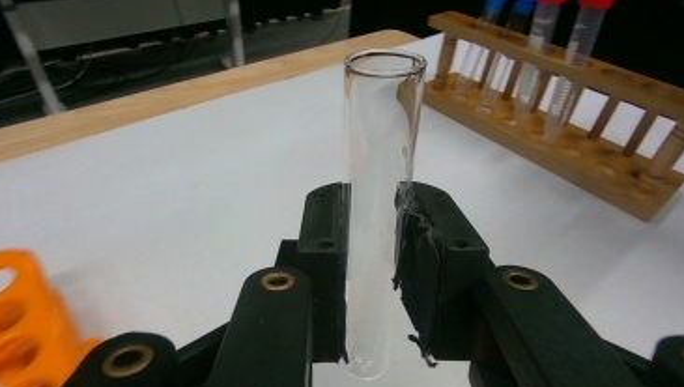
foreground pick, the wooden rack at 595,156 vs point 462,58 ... wooden rack at 595,156
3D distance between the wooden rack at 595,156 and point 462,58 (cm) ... 24
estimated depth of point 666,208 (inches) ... 13
